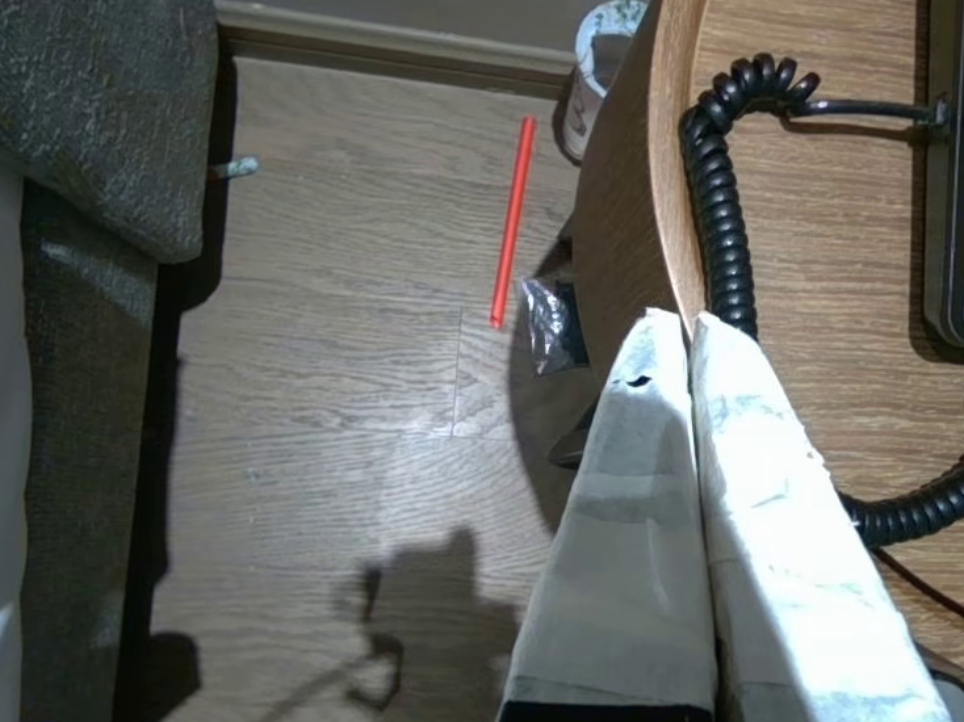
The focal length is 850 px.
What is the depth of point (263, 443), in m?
0.825
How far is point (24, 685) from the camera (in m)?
0.509
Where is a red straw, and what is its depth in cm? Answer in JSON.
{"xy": [524, 151], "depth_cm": 92.2}
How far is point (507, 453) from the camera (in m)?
0.874
